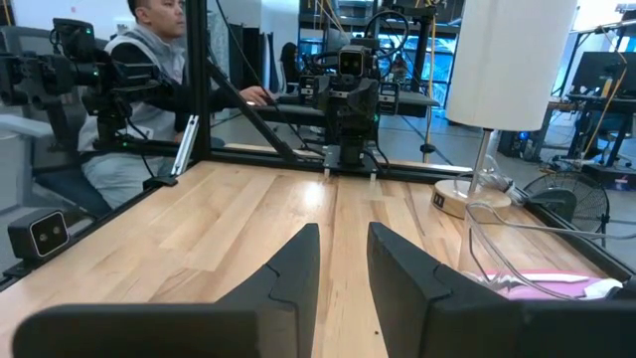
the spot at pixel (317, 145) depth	94.9 centimetres
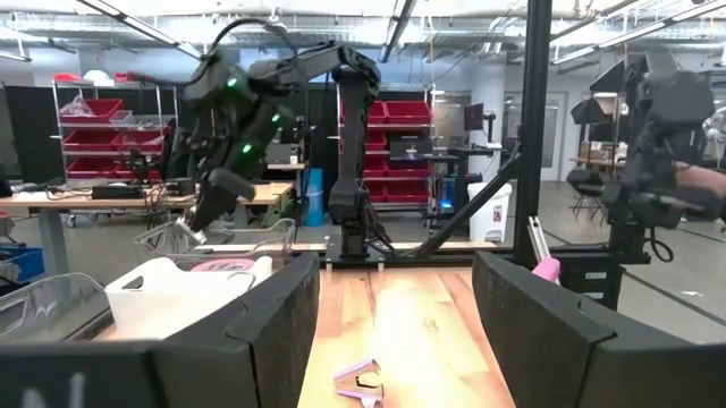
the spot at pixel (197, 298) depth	46.0 centimetres
